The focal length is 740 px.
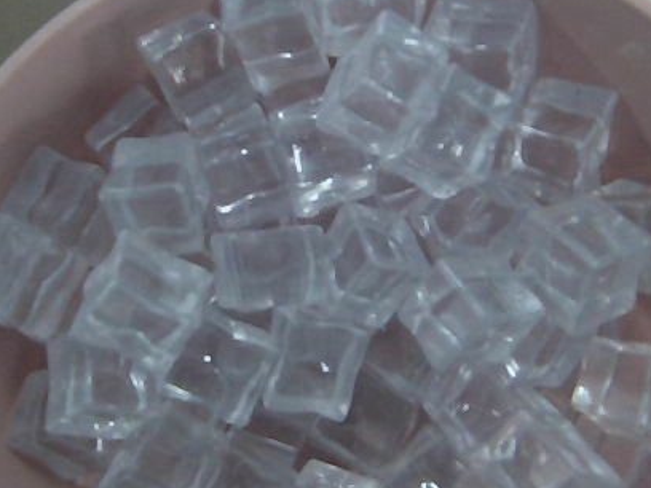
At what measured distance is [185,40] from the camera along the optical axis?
7.01 inches

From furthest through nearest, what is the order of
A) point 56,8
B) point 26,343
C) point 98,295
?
point 56,8
point 26,343
point 98,295

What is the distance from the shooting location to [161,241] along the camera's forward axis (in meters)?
0.172

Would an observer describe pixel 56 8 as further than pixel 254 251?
Yes

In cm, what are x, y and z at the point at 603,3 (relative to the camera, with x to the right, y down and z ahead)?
(6.1, -5.3, 16.4)

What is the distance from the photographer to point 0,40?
10.80 inches

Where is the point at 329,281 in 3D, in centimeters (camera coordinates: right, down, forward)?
(0.1, 0.9, 18.4)

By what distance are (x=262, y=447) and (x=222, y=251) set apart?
0.053 metres

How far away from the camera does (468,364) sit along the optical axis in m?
0.185

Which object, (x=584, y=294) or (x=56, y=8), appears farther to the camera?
(x=56, y=8)

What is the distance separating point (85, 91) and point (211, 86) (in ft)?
0.108

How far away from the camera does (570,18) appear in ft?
0.564

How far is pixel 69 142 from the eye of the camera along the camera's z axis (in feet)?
0.615

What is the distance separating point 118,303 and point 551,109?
11.4 cm

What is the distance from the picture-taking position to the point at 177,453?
182mm

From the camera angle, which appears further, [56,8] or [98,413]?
[56,8]

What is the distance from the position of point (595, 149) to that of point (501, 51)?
34 mm

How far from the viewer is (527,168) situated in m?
0.181

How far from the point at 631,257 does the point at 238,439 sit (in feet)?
0.338

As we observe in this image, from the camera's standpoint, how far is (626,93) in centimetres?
17.8

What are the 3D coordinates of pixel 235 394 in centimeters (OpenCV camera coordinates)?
(-2.2, 3.6, 17.8)

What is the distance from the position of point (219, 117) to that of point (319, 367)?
6.6 cm

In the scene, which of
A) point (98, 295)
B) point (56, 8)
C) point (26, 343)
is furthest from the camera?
point (56, 8)
